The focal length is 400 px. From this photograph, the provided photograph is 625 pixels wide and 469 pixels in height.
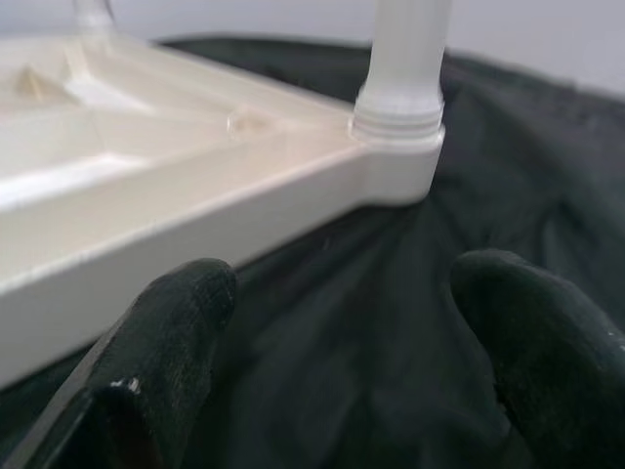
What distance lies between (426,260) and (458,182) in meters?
0.095

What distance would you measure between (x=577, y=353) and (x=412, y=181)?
6.20 inches

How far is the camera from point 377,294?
15.2cm

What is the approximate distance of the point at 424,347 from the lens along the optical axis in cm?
13.1

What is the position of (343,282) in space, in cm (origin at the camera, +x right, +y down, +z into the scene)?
(1.2, 2.1, 15.8)

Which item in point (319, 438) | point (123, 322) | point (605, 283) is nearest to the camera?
point (123, 322)

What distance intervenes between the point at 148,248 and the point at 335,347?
0.069 meters

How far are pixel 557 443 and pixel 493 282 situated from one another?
0.031 metres

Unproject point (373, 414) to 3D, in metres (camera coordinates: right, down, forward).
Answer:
(0.017, 0.053, 0.112)

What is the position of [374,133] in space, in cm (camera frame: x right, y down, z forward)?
(3.3, -5.1, 20.7)

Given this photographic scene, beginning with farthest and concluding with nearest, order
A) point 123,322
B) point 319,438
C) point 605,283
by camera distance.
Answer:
1. point 605,283
2. point 319,438
3. point 123,322

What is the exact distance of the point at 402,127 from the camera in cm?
20.2

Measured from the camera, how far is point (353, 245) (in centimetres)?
17.9

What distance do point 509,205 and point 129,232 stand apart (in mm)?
194

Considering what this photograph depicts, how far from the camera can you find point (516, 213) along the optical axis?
212 millimetres

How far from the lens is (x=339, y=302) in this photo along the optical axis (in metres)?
0.148

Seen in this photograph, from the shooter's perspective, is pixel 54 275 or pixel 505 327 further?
pixel 54 275

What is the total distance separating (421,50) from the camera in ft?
0.621

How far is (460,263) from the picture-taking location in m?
0.098

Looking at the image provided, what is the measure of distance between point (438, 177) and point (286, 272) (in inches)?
5.33

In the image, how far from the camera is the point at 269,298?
0.149 m

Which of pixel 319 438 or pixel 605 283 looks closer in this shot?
pixel 319 438

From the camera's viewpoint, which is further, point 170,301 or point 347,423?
point 347,423
